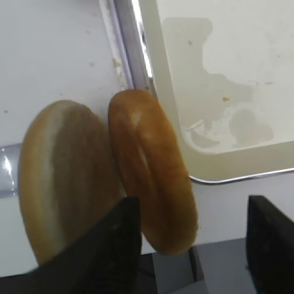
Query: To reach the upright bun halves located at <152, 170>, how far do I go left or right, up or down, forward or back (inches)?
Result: left 0.7 inches / up 0.4 inches / forward 0.8 inches
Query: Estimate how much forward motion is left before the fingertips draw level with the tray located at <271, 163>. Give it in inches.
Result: around 3.2 inches
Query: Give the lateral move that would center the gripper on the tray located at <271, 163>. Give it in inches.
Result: right 1.9 inches
